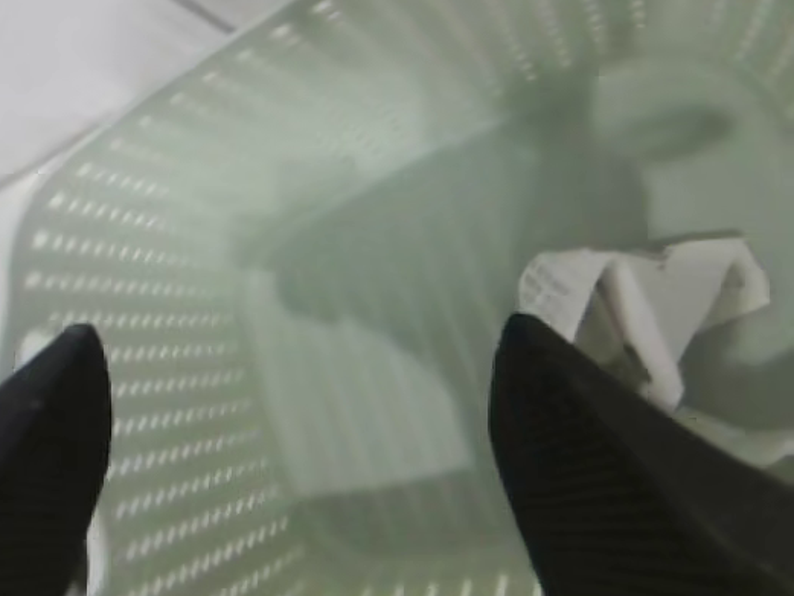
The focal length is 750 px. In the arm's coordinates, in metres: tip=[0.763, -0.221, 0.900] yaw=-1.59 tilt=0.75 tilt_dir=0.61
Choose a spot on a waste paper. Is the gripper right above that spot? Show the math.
Waste paper: at (648, 299)
Where the gripper would land: (489, 355)
Gap right in the picture ~ 0.046 m
Gap up in the picture ~ 0.014 m
Picture right, in the arm's axes = (cos(yaw), sin(yaw)) = (cos(-1.59), sin(-1.59)) = (-0.019, -1.000)
Picture up, in the arm's axes = (-sin(yaw), cos(yaw)) = (1.000, -0.019)
Move = gap right * picture right + gap up * picture up = 0.046 * (-0.019, -1.000) + 0.014 * (1.000, -0.019) = (0.013, -0.046) m
Goal = tip + move = (0.763, -0.221) + (0.013, -0.046) = (0.776, -0.267) m
Length of the move = sqrt(0.013**2 + (-0.046)**2) = 0.048 m
Lined up (within 0.02 m)? 0.048 >= 0.02, so no
